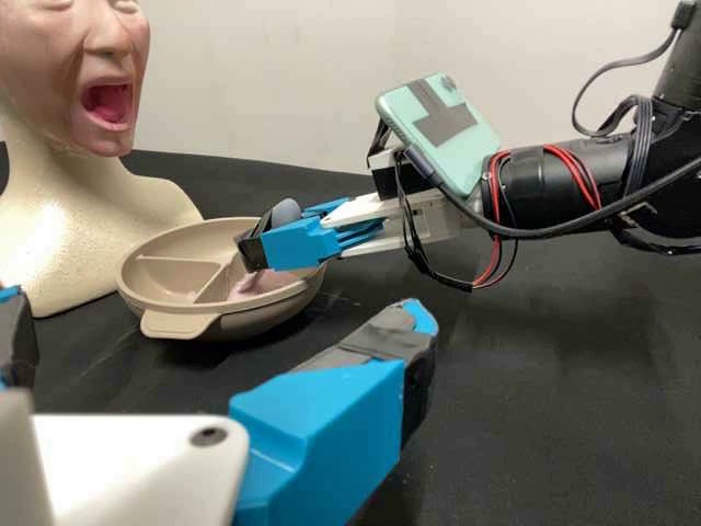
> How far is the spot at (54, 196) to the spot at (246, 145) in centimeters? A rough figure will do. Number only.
45
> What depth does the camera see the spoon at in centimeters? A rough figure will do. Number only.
36
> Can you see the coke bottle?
No
